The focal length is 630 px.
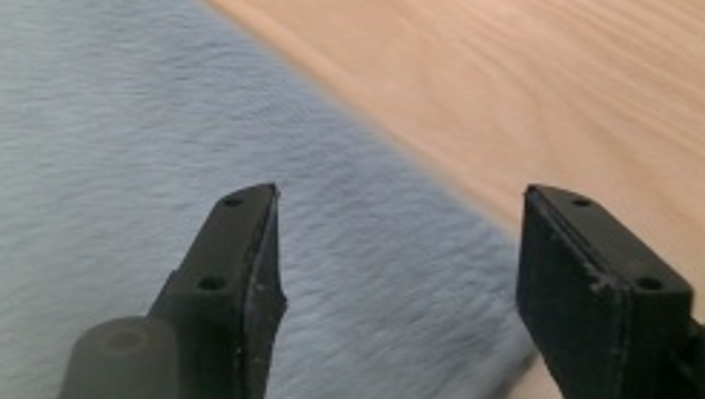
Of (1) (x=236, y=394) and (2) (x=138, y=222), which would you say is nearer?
(1) (x=236, y=394)

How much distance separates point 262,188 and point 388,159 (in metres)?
0.071

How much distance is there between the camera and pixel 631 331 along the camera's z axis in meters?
0.071

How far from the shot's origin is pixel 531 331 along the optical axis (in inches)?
4.02

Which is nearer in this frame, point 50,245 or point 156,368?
point 156,368

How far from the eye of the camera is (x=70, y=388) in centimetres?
6.1

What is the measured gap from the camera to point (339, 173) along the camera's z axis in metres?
0.172

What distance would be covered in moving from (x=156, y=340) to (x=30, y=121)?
0.157 metres

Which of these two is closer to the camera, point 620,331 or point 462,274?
point 620,331

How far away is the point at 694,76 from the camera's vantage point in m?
0.174

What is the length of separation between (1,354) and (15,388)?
0.011 metres

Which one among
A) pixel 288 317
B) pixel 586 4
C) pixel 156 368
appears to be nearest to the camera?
pixel 156 368

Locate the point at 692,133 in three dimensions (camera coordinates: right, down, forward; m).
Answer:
(0.090, -0.018, 0.166)

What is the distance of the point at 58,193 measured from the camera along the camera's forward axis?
179 mm

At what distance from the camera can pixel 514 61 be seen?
7.28 inches

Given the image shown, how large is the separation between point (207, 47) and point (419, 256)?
0.101 m

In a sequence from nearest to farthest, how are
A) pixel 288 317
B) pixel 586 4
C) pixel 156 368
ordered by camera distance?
pixel 156 368 < pixel 288 317 < pixel 586 4

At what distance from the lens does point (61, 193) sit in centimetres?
17.9

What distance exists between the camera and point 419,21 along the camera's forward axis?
7.77 inches

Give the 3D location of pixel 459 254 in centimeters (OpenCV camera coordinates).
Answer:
(2.7, 1.4, 15.6)

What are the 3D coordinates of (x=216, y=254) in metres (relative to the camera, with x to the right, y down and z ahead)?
(-0.018, 0.007, 0.081)

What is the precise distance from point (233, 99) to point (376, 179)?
54 millimetres

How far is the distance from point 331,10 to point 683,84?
10.8 centimetres
